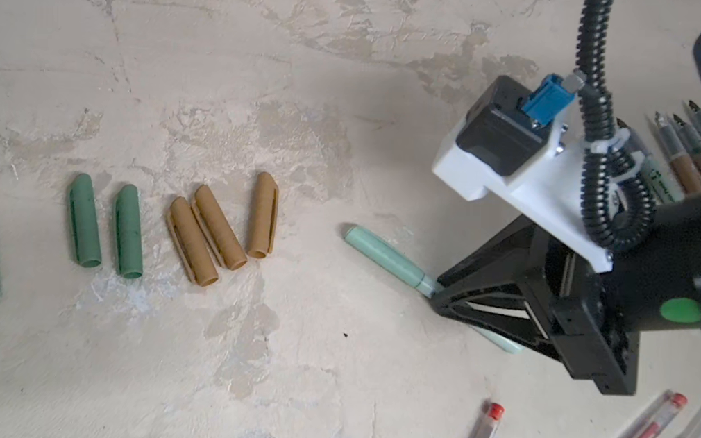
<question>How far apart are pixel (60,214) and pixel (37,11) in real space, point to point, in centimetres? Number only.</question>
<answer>16.4</answer>
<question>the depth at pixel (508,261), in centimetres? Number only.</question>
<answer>28.9</answer>
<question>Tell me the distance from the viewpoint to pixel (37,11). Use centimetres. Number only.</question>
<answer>31.8</answer>
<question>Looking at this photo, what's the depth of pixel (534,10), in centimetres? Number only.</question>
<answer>53.5</answer>
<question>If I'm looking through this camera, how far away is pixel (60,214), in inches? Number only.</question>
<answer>10.4</answer>
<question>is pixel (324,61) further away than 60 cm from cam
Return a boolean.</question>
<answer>False</answer>
